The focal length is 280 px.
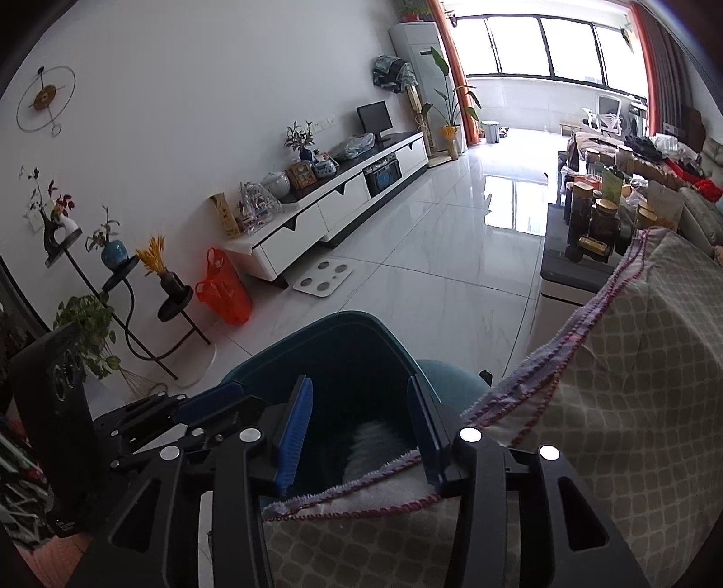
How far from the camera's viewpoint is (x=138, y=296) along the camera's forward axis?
3.534 ft

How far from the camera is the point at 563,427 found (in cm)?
9.0

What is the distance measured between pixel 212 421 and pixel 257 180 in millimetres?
1669

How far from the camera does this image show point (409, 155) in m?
2.027

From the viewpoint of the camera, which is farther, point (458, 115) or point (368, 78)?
point (458, 115)

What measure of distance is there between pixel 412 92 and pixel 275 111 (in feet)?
4.758

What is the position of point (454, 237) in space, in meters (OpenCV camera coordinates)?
(0.543, -0.416, 1.456)

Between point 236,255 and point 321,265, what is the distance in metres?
0.492

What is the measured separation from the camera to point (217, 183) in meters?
1.292

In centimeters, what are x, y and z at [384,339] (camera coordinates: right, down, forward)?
(2.4, 2.6, 25.4)

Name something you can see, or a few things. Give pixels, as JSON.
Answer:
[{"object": "checked tablecloth", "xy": [633, 385]}, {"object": "foam net", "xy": [375, 443]}]

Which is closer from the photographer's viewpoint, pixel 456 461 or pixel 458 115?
pixel 456 461

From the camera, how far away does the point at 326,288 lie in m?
1.415

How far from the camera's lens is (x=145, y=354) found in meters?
1.139

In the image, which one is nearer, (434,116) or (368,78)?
(368,78)

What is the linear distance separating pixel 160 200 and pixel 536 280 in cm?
186.2

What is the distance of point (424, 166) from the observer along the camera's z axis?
229.5 centimetres

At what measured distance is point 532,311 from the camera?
3.121ft
